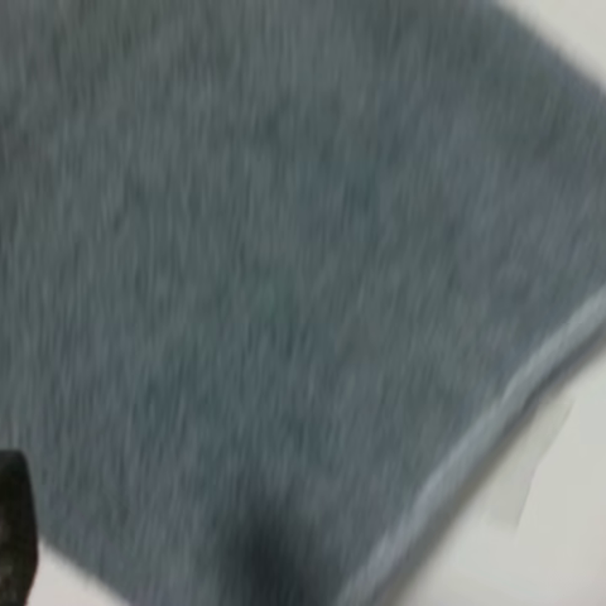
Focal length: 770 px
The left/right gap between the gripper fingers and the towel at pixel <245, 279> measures 1.3 cm left.
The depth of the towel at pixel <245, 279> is 18.9 cm.
